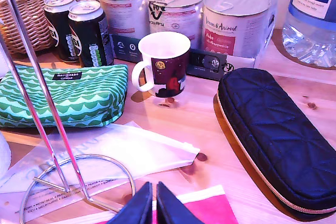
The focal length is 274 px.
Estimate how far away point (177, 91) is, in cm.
46.1
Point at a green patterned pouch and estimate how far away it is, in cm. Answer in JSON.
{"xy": [61, 95], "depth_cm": 43.2}
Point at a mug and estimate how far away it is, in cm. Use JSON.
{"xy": [165, 62], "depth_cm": 40.8}
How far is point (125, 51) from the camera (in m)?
0.53
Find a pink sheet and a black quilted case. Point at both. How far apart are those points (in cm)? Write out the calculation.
Pink sheet: pixel (222, 219), depth ≈ 30.3 cm
Black quilted case: pixel (279, 136), depth ≈ 32.5 cm
Difference across the image ≈ 11.7 cm
Depth difference = 32.5 - 30.3 = 2.2 cm
Total distance = sqrt(difference across the image^2 + depth difference^2) = sqrt(11.7^2 + 2.2^2) = 11.9 cm
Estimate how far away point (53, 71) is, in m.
0.50
